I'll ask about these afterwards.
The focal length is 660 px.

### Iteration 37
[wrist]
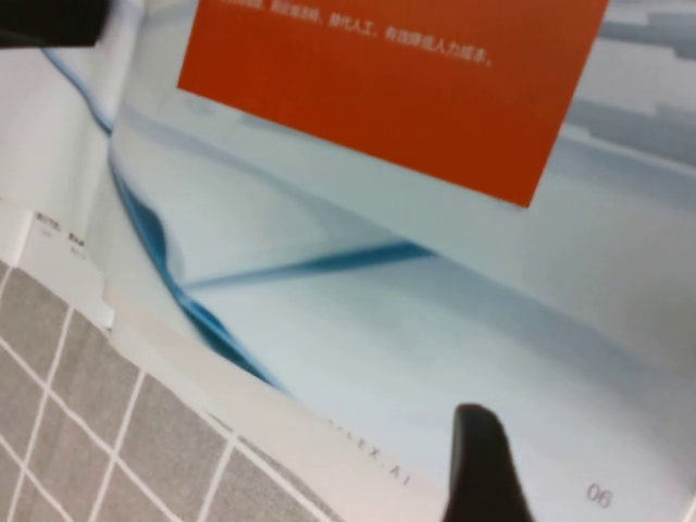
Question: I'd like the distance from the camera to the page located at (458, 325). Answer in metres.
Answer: 0.156

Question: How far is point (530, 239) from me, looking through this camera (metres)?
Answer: 0.145

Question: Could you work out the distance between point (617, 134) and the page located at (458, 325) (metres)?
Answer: 0.054

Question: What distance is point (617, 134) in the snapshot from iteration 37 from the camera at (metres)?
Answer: 0.135

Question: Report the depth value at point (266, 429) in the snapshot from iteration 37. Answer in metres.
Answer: 0.204


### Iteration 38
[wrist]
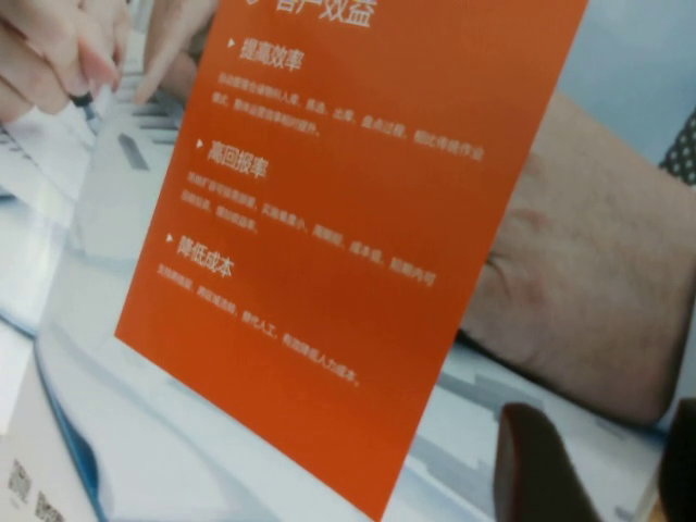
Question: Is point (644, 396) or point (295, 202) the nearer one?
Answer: point (644, 396)

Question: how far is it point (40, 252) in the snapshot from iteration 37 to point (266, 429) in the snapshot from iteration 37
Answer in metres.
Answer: 0.133

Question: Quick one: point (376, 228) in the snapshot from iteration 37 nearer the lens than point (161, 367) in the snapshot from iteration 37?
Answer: Yes.

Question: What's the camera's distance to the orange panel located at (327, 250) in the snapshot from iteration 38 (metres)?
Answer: 0.176

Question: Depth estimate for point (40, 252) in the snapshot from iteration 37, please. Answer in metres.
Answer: 0.271

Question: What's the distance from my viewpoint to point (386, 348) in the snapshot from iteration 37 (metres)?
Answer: 0.168

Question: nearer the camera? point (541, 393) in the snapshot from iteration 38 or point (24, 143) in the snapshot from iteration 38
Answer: point (541, 393) in the snapshot from iteration 38

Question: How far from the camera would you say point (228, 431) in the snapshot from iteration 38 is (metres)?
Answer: 0.189

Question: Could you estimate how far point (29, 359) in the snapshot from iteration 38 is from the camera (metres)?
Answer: 0.256

